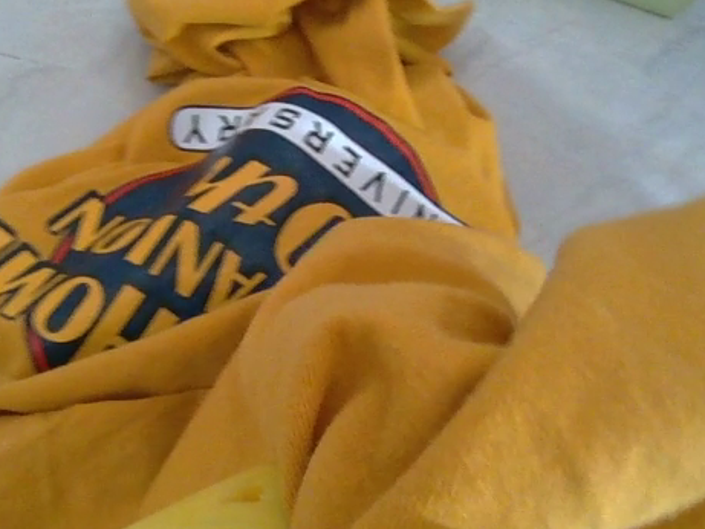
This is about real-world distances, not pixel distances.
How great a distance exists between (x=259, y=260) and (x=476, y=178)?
10.2 centimetres

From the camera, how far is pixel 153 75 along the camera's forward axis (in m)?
0.282

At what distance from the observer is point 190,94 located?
0.777 ft

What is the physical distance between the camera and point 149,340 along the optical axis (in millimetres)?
161

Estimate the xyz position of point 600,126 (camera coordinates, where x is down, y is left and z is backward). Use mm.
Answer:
(-85, -151, -385)

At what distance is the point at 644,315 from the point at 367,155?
170 mm

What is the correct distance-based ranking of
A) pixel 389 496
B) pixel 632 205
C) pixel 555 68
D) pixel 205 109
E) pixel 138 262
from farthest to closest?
pixel 555 68 > pixel 632 205 > pixel 205 109 > pixel 138 262 > pixel 389 496

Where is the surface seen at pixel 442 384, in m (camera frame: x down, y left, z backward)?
(0.014, -0.010, -0.071)

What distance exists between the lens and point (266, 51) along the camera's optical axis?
26.4 cm

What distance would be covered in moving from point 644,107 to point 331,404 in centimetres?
40.2

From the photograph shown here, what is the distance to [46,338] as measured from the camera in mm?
170

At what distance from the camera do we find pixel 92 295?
17.8 centimetres

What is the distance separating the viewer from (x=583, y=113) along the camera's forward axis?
15.19 inches

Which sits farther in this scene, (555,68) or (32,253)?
(555,68)

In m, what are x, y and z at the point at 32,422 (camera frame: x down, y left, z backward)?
(0.041, 0.082, -0.146)

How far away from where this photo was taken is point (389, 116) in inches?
9.57

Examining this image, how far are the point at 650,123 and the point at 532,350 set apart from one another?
383 millimetres

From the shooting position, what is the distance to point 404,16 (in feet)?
0.916

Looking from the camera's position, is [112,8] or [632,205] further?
[632,205]

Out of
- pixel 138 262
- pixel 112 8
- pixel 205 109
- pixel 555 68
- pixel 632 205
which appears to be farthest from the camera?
pixel 555 68

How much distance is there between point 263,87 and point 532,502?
20.7 centimetres

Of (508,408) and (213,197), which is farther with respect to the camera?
(213,197)
